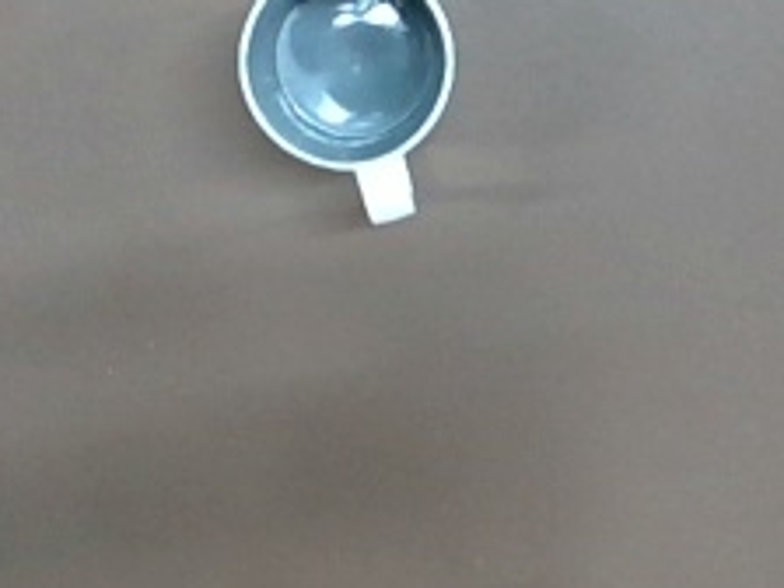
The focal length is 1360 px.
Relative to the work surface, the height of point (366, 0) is 1.4 inches.
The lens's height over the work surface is 24.2 inches.
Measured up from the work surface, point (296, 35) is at 1.5 inches.
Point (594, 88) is 0.0 inches above the work surface.
